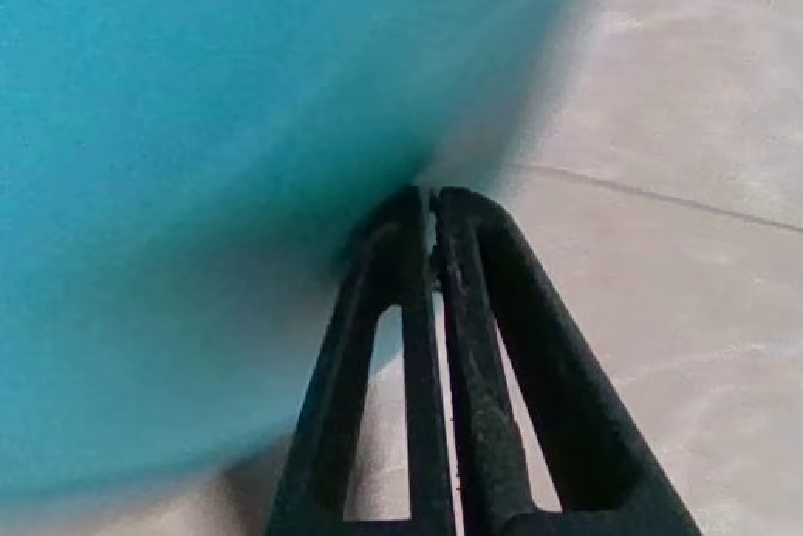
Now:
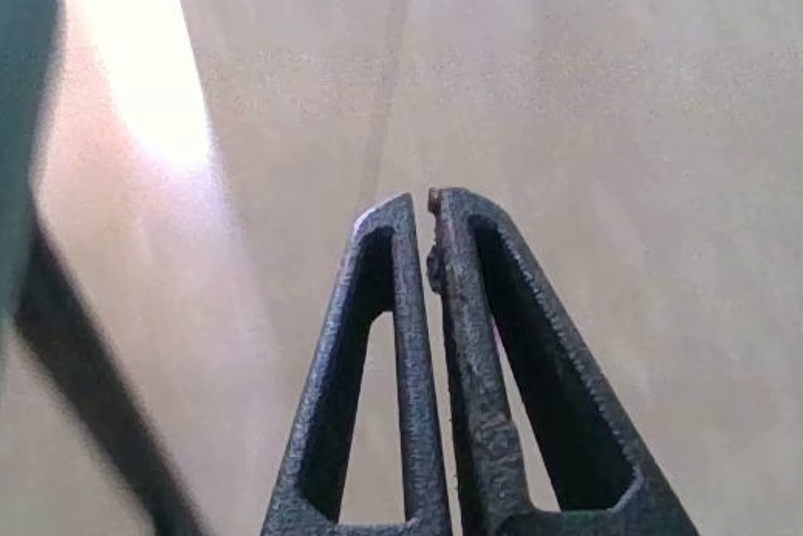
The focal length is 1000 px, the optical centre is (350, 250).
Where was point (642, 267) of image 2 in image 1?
[791, 88]
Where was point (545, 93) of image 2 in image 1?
out of view
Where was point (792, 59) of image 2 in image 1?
out of view
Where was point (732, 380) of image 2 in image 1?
out of view
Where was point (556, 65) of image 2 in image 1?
out of view
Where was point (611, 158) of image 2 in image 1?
out of view
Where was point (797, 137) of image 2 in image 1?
out of view
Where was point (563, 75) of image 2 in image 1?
out of view
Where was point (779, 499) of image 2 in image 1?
out of view
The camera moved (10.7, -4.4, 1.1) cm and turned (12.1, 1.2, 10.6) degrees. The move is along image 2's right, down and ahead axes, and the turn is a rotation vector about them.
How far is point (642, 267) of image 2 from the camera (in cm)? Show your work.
Match in image 1: (791, 88)
Lens distortion: small
Without the rotation = (791, 88) rotated by (-12.1, -1.2, -10.6) degrees = (741, 226)
Shift in x = 741 - 642 = 99 px
Pixels from centre = 741 - 350 = 391 px
Depth = (focal length · move right - pixels from centre · move ahead) / shift = (1000 · 10.7 - 391 · 1.1) / 99 = (10700 - 430.1) / 99 = 10269.9 / 99 = 103.7 cm
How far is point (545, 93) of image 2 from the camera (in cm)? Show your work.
Match in image 1: out of view, so can't triangulate
Estimated depth ≈ 125.2 cm
